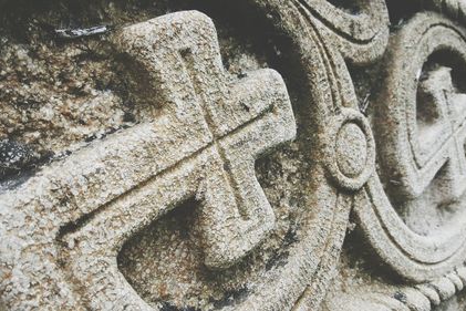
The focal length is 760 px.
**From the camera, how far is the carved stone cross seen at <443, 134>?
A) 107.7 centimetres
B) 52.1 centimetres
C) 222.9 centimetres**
A)

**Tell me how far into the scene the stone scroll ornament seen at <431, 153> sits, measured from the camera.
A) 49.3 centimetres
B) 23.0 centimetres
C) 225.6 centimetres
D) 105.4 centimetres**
D)

